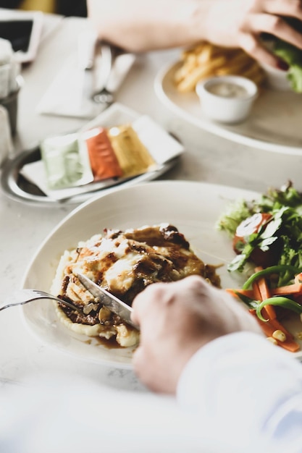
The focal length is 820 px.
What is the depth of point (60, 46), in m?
1.33
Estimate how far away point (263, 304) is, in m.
0.86
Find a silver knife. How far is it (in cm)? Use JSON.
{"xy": [108, 299], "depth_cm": 85.0}
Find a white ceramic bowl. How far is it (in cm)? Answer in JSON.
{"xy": [227, 98], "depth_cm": 112.7}
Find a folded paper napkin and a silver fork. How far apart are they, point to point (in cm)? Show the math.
Folded paper napkin: pixel (76, 89), depth: about 120.7 cm
Silver fork: pixel (106, 77), depth: about 121.9 cm
Offset in the image plane: about 4.8 cm
Depth offset = 121.9 - 120.7 = 1.2 cm
Total distance = sqrt(offset in the image plane^2 + depth offset^2) = sqrt(4.8^2 + 1.2^2) = 4.9 cm
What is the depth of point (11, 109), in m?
1.10
